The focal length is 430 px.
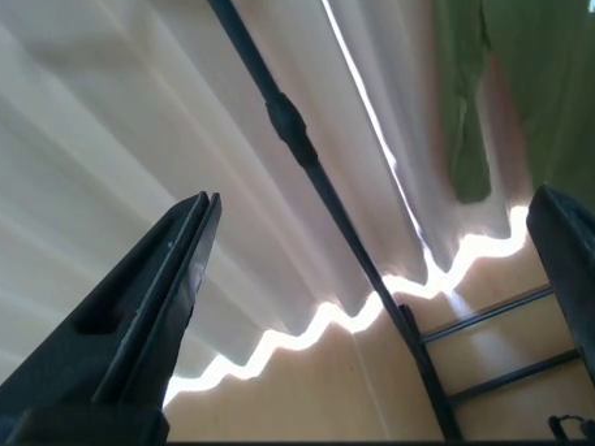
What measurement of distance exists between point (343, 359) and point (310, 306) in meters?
0.166

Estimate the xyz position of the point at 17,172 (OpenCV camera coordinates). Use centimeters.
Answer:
(-43.3, -8.0, 70.9)

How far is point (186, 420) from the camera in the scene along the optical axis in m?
1.223

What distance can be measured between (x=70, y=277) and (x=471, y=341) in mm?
884

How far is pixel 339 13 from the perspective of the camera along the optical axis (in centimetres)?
60.6

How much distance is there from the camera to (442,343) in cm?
100.8

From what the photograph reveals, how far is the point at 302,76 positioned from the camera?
686 mm

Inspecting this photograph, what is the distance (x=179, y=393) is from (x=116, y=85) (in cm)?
95.9

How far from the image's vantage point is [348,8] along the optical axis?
602 millimetres

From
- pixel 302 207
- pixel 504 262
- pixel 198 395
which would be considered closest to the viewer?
pixel 302 207

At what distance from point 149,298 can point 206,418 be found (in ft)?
4.018

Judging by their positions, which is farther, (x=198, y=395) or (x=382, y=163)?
(x=198, y=395)

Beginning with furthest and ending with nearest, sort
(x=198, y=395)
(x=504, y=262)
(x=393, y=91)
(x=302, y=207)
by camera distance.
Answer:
(x=198, y=395) > (x=504, y=262) > (x=302, y=207) > (x=393, y=91)

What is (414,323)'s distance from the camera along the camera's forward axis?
1072 millimetres

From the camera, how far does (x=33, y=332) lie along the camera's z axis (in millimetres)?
982

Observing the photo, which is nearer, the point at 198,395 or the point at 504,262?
the point at 504,262

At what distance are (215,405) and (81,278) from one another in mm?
550

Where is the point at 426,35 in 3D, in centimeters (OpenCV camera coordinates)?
(21.1, -30.5, 66.8)

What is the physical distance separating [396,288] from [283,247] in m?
0.352

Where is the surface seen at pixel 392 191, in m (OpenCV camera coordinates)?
(0.200, -0.065, 0.866)

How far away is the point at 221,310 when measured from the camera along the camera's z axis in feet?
3.546

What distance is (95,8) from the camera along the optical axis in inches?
22.82
